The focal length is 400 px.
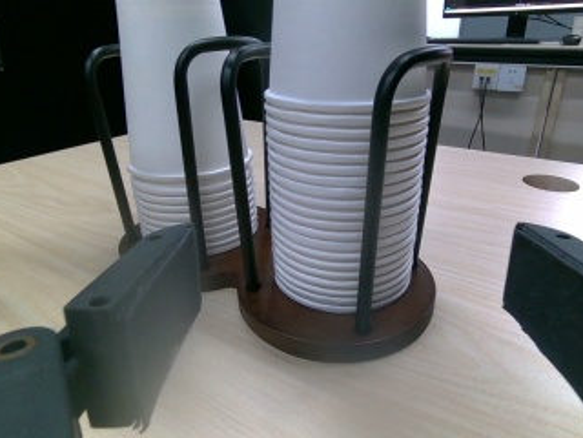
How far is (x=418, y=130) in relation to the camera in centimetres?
16.3

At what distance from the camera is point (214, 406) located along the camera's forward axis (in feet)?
0.525

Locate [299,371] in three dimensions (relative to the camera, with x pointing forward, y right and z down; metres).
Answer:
(0.173, 0.004, 0.067)

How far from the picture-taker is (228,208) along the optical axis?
23.6 cm

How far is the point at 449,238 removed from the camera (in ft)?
0.904

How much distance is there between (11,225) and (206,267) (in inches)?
7.63

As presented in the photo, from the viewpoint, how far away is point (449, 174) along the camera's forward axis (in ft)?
1.301

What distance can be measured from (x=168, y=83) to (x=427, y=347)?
7.19 inches

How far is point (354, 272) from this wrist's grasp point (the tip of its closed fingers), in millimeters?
71

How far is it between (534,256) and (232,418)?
5.02 inches

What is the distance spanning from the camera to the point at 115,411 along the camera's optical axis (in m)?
0.068

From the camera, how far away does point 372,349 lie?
17.3 centimetres

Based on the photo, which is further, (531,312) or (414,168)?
(414,168)

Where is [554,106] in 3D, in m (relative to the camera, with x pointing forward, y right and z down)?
(1.341, 0.939, -0.400)

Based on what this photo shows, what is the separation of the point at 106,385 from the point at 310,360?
125mm

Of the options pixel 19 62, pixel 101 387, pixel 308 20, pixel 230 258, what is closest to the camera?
pixel 101 387

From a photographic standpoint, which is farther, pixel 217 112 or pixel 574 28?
pixel 574 28

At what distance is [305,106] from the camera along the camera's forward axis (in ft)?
0.500

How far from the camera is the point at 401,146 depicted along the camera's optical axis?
0.526 feet

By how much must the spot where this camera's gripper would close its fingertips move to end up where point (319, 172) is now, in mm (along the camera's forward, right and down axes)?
(49, -5, -25)

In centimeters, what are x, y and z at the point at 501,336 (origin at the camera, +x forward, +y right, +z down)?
(18.5, 10.2, 5.7)

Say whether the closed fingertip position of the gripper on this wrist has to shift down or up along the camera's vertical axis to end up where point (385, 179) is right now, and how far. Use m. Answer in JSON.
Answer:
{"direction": "up", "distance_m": 0.023}

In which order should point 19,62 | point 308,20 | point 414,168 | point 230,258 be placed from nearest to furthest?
point 308,20, point 414,168, point 230,258, point 19,62

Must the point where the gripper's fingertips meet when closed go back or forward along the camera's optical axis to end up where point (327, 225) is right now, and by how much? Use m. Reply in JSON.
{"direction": "forward", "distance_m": 0.059}

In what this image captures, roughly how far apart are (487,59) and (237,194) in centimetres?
152.3

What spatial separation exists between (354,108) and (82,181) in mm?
351
